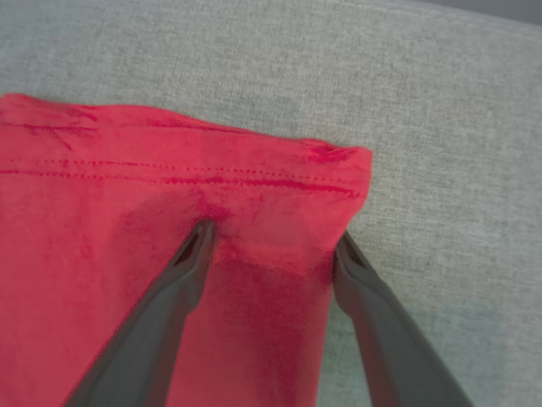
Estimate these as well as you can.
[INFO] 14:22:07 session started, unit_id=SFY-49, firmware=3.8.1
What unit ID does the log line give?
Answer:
The unit ID is SFY-49.
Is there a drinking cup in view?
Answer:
No
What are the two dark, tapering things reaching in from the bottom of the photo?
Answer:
Gripper fingers
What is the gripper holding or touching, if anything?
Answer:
A red cloth
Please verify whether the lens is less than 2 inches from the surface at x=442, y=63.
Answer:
No
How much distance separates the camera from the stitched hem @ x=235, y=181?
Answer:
4 inches
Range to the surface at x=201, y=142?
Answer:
4 inches
